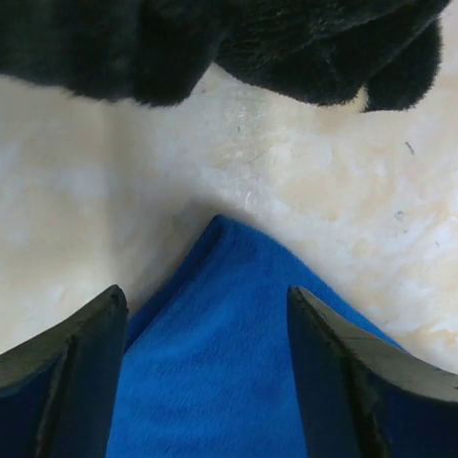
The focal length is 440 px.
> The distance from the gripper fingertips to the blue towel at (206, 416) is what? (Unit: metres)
0.086 metres
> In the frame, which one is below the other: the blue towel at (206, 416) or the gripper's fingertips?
the blue towel at (206, 416)
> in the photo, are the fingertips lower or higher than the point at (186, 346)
higher
